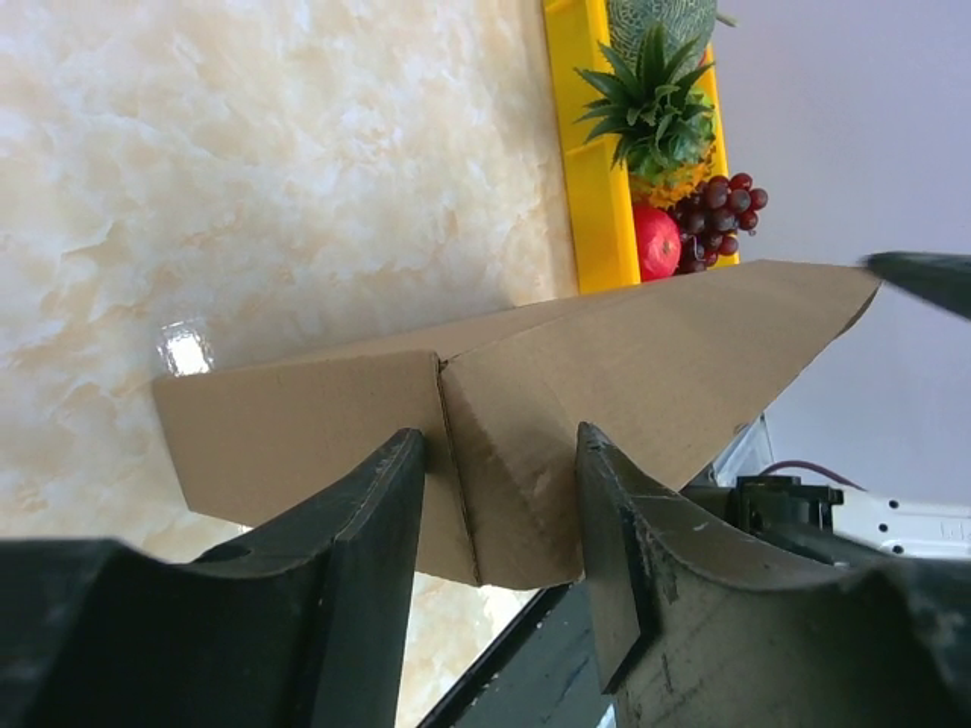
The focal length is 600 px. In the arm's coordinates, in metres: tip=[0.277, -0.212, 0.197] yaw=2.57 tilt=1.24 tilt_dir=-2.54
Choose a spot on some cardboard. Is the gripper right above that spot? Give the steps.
Cardboard: at (672, 363)
Going straight down, the gripper lands at: (496, 441)
Offset right in the picture ~ 0.068 m
Offset up in the picture ~ 0.027 m
Picture right, in the arm's axes = (cos(yaw), sin(yaw)) = (cos(2.57), sin(2.57)) = (-0.841, 0.541)
Picture up, in the arm's axes = (-sin(yaw), cos(yaw)) = (-0.541, -0.841)
Move = offset right * picture right + offset up * picture up = 0.068 * (-0.841, 0.541) + 0.027 * (-0.541, -0.841) = (-0.072, 0.014) m
New position = tip + move = (0.277, -0.212) + (-0.072, 0.014) = (0.205, -0.198) m
Distance to move = sqrt((-0.072)**2 + 0.014**2) = 0.073 m
Lined up (within 0.02 m)? 0.073 >= 0.02, so no
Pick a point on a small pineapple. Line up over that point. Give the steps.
Small pineapple: at (648, 105)
Going straight down, the gripper lands at: (496, 441)
Offset right in the picture ~ 0.238 m
Offset up in the picture ~ 0.249 m
Picture right, in the arm's axes = (cos(yaw), sin(yaw)) = (cos(2.57), sin(2.57)) = (-0.841, 0.541)
Picture up, in the arm's axes = (-sin(yaw), cos(yaw)) = (-0.541, -0.841)
Move = offset right * picture right + offset up * picture up = 0.238 * (-0.841, 0.541) + 0.249 * (-0.541, -0.841) = (-0.335, -0.081) m
New position = tip + move = (0.277, -0.212) + (-0.335, -0.081) = (-0.058, -0.293) m
Distance to move = sqrt((-0.335)**2 + (-0.081)**2) = 0.345 m
Already lined up (within 0.02 m)? 0.345 >= 0.02, so no
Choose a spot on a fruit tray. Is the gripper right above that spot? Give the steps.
Fruit tray: at (598, 190)
Going straight down, the gripper lands at: (496, 441)
Offset right in the picture ~ 0.277 m
Offset up in the picture ~ 0.221 m
Picture right, in the arm's axes = (cos(yaw), sin(yaw)) = (cos(2.57), sin(2.57)) = (-0.841, 0.541)
Picture up, in the arm's axes = (-sin(yaw), cos(yaw)) = (-0.541, -0.841)
Move = offset right * picture right + offset up * picture up = 0.277 * (-0.841, 0.541) + 0.221 * (-0.541, -0.841) = (-0.353, -0.036) m
New position = tip + move = (0.277, -0.212) + (-0.353, -0.036) = (-0.076, -0.248) m
Distance to move = sqrt((-0.353)**2 + (-0.036)**2) = 0.355 m
Lined up (within 0.02 m)? 0.355 >= 0.02, so no
